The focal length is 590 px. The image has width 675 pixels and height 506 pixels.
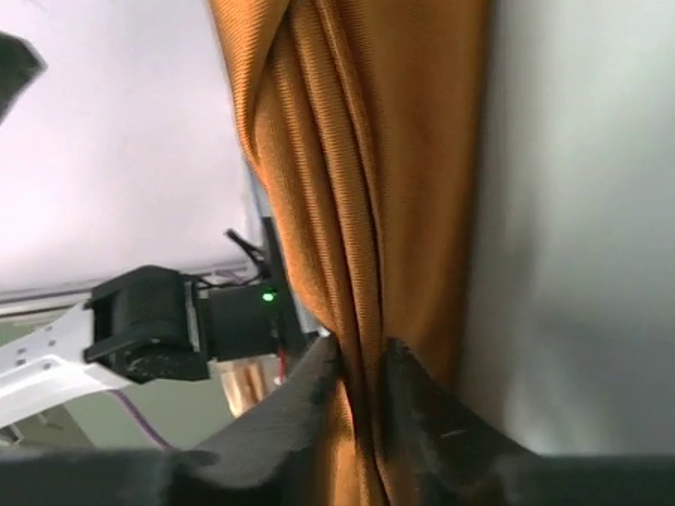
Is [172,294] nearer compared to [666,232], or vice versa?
[666,232]

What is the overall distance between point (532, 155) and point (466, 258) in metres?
0.041

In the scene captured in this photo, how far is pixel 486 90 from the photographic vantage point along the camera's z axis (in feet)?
0.473

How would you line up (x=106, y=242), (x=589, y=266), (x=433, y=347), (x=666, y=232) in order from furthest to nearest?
(x=106, y=242) → (x=433, y=347) → (x=589, y=266) → (x=666, y=232)

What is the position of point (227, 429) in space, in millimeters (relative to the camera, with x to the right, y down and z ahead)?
(-17, 27, 88)

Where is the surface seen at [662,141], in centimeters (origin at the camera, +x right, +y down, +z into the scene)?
(5.2, -1.8, 9.1)

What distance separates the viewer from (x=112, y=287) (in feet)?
1.565

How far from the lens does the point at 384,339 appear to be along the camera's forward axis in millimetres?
141

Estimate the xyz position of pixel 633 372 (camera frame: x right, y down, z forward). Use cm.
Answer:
(5.4, 2.2, 10.2)

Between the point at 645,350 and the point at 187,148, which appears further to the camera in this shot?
the point at 187,148

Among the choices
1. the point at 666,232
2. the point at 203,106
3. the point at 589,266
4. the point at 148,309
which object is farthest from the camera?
the point at 203,106

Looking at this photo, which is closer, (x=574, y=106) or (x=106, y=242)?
(x=574, y=106)

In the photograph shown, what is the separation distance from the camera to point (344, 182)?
0.130 meters

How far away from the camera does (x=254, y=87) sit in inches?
5.07

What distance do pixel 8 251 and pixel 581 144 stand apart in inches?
32.16

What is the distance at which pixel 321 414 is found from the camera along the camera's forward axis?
93 mm

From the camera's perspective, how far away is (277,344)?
487 mm

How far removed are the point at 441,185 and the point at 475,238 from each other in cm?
2.1

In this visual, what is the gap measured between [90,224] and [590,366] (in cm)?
76.9

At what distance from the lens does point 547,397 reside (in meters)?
0.131

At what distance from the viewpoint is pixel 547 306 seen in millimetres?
127

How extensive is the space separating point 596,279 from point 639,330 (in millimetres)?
14
